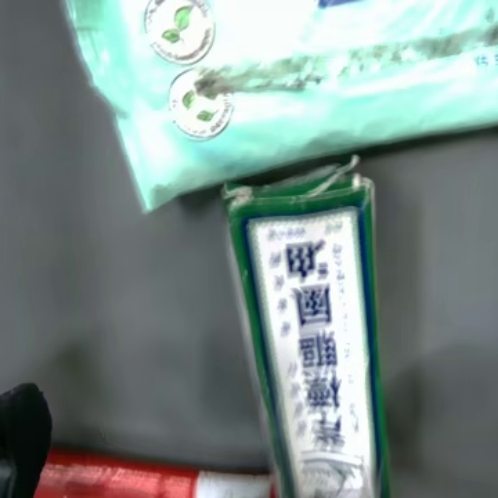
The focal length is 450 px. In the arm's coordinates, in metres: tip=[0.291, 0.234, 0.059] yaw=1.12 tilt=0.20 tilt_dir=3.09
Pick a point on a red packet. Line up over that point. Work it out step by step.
Red packet: at (116, 476)
Where the gripper would land: (282, 375)
Error right in the picture ≈ -0.058 m
Error up in the picture ≈ -0.058 m
Picture right, in the arm's axes = (cos(yaw), sin(yaw)) = (cos(1.12), sin(1.12)) = (0.436, 0.900)
Picture up, in the arm's axes = (-sin(yaw), cos(yaw)) = (-0.900, 0.436)
Move = error right * picture right + error up * picture up = -0.058 * (0.436, 0.900) + (-0.058) * (-0.900, 0.436) = (0.027, -0.077) m
Target = tip + move = (0.291, 0.234) + (0.027, -0.077) = (0.318, 0.157) m
Length of the move = sqrt(0.027^2 + (-0.077)^2) = 0.082 m
Lined up to begin with (within 0.02 m)? 0.082 >= 0.02, so no
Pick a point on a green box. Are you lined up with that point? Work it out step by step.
Green box: at (309, 347)
Where the gripper would land: (282, 375)
Error right in the picture ≈ 0.006 m
Error up in the picture ≈ 0.008 m
Picture right, in the arm's axes = (cos(yaw), sin(yaw)) = (cos(1.12), sin(1.12)) = (0.436, 0.900)
Picture up, in the arm's axes = (-sin(yaw), cos(yaw)) = (-0.900, 0.436)
Move = error right * picture right + error up * picture up = 0.006 * (0.436, 0.900) + 0.008 * (-0.900, 0.436) = (-0.005, 0.009) m
Target = tip + move = (0.291, 0.234) + (-0.005, 0.009) = (0.286, 0.243) m
Length of the move = sqrt((-0.005)^2 + 0.009^2) = 0.010 m
Lined up (within 0.02 m)? 0.010 < 0.02, so yes
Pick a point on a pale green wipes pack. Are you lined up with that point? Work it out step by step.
Pale green wipes pack: at (392, 69)
Where the gripper would land: (282, 375)
Error right in the picture ≈ 0.021 m
Error up in the picture ≈ 0.068 m
Picture right, in the arm's axes = (cos(yaw), sin(yaw)) = (cos(1.12), sin(1.12)) = (0.436, 0.900)
Picture up, in the arm's axes = (-sin(yaw), cos(yaw)) = (-0.900, 0.436)
Move = error right * picture right + error up * picture up = 0.021 * (0.436, 0.900) + 0.068 * (-0.900, 0.436) = (-0.052, 0.049) m
Target = tip + move = (0.291, 0.234) + (-0.052, 0.049) = (0.239, 0.283) m
Length of the move = sqrt((-0.052)^2 + 0.049^2) = 0.071 m
Lined up (within 0.02 m)? 0.071 >= 0.02, so no
